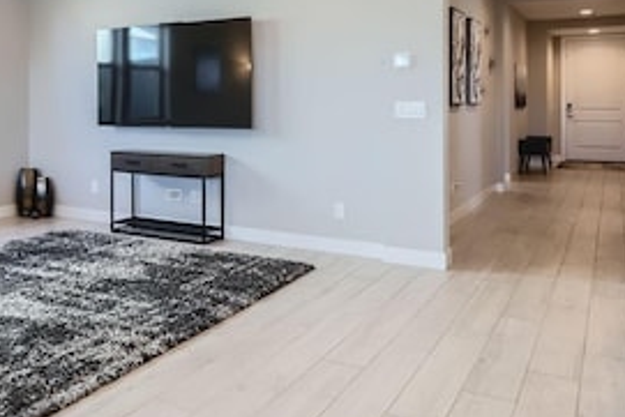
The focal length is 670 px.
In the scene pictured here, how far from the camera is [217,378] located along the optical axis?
298 centimetres

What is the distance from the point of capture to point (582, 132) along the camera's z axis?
13963 millimetres

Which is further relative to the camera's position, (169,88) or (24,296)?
(169,88)

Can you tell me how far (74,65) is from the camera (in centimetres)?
636

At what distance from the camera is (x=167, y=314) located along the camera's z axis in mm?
3705

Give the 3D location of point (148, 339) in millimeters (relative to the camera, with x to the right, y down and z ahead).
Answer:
(-818, 643, 3308)

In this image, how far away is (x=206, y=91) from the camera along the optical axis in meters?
5.69

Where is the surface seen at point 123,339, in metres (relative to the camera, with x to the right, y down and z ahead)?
(-0.94, 0.64, 3.27)

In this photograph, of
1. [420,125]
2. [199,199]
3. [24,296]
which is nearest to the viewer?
[24,296]

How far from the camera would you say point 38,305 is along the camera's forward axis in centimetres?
369

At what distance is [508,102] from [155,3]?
614cm

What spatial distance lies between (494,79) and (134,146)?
5.04 metres

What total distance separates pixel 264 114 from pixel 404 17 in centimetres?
139

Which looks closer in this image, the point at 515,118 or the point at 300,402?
the point at 300,402

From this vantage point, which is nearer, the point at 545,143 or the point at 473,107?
the point at 473,107

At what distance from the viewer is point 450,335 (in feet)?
12.3

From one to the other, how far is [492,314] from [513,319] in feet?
0.36

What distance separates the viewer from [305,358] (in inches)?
130

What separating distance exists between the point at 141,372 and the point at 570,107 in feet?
41.3

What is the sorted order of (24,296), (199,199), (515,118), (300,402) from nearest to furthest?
(300,402) < (24,296) < (199,199) < (515,118)

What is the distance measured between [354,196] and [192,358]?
2.60m

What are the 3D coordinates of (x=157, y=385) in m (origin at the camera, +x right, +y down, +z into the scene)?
(-0.66, 0.74, 2.85)

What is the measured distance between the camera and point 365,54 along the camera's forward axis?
530 cm
